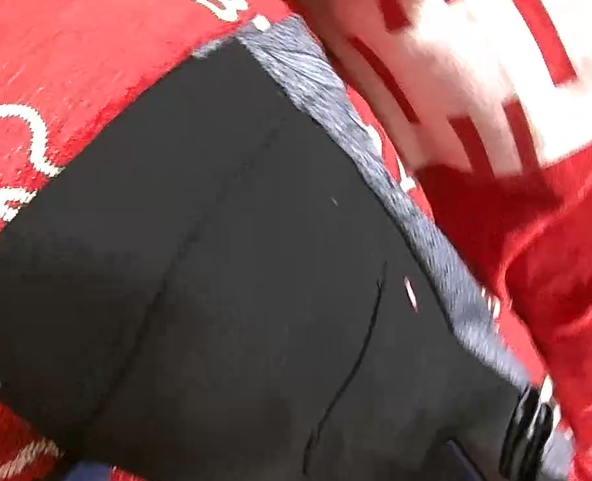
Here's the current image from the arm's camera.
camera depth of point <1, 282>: 9 cm.
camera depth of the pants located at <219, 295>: 13 cm.
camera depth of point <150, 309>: 12 cm.
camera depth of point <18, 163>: 11 cm.
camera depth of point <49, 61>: 12 cm.
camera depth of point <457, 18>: 20 cm.
